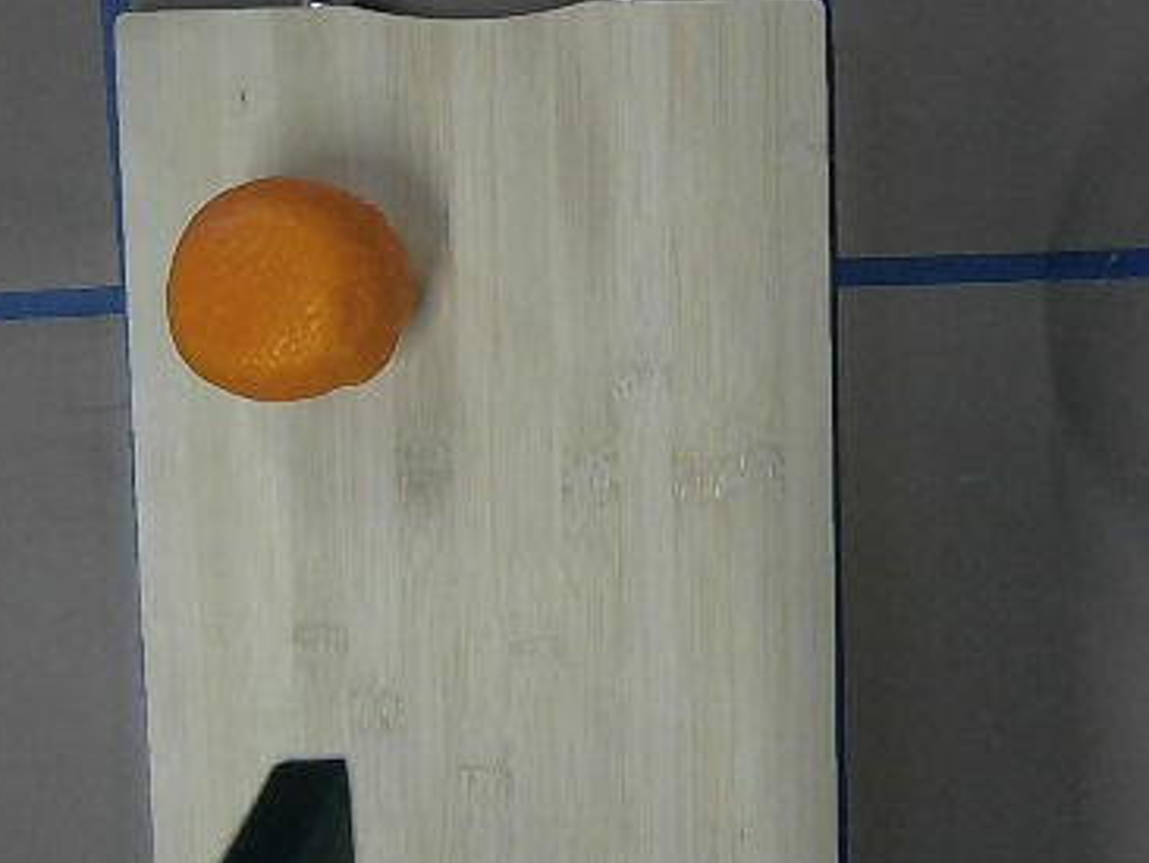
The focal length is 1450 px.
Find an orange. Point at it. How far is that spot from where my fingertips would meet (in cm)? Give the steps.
Where the fingertips would meet: pixel (780, 802), depth ≈ 16.0 cm
Orange: pixel (293, 284), depth ≈ 44.1 cm
Ahead = object depth − fingertip depth = 44.1 − 16.0 = 28.1 cm
Right of the fingertips ≈ -12.7 cm
Down from the fingertips ≈ -5.5 cm
Total distance = √(ahead² + right² + down²) = √(28.1² + (-12.7)² + (-5.5)²) = 31.3 cm
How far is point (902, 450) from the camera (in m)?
0.515
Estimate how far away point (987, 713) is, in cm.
52.2
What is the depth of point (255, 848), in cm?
12.7
